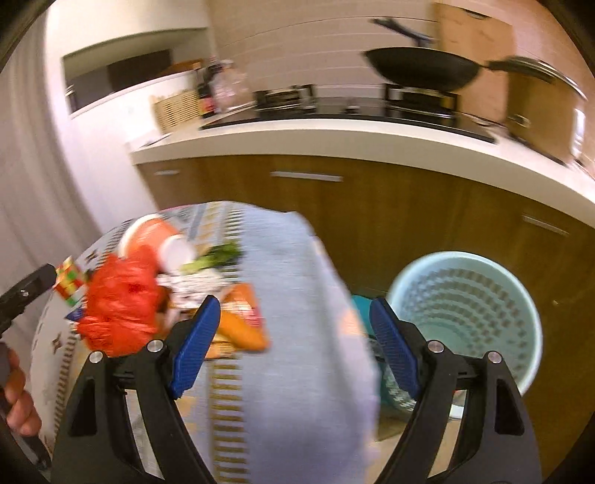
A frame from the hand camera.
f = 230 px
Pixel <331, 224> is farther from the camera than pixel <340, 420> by 341 mm.
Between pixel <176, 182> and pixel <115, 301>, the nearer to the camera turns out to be pixel <115, 301>.
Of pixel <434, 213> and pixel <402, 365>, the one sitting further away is pixel <434, 213>.
